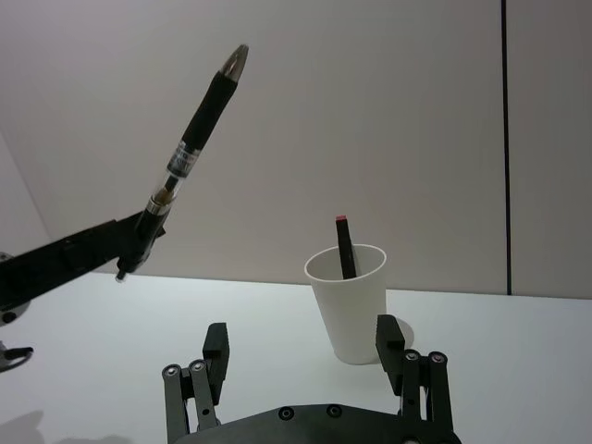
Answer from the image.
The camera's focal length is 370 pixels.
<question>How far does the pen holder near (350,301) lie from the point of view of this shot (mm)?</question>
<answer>Estimated at 357 mm.</answer>
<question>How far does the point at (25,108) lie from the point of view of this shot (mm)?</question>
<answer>Estimated at 740 mm.</answer>
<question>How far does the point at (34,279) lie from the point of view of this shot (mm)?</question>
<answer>Estimated at 204 mm.</answer>
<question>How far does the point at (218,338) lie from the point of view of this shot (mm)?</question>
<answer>Estimated at 154 mm.</answer>
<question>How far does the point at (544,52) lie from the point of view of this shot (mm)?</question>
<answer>Estimated at 354 mm.</answer>
